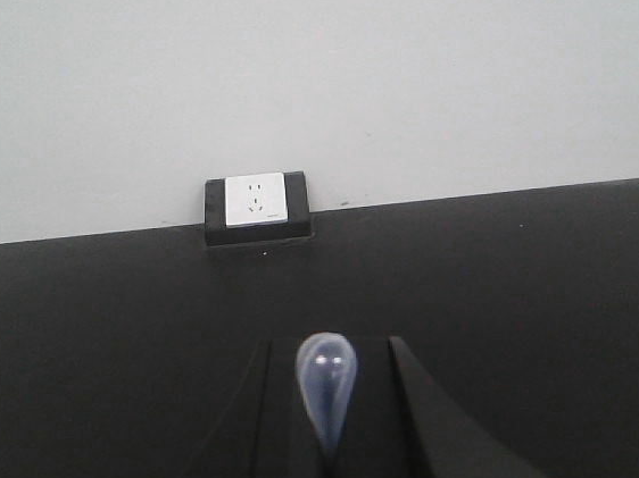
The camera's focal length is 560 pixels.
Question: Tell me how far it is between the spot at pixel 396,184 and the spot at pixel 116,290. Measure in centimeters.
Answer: ~42.1 cm.

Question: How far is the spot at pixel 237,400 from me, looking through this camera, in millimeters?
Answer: ~100 mm.

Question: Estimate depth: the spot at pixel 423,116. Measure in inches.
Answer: ~31.7 in.

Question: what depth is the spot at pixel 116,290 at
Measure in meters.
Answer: ~0.689 m.

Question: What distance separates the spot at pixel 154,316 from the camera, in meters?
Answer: ~0.624 m.

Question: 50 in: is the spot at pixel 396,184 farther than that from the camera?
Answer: No.

